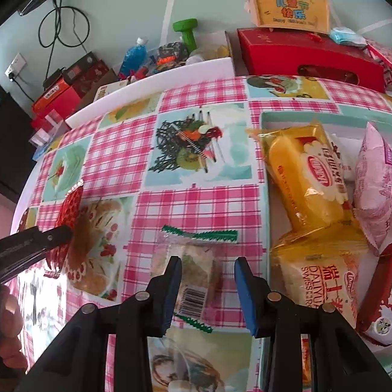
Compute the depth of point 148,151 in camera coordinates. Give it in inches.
8.8 in or so.
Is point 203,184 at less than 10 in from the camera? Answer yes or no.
yes
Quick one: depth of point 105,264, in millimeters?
Its depth is about 167 mm.
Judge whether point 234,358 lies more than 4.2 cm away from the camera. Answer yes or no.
yes
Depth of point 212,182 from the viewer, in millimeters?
It's roughly 177 mm from the lens.
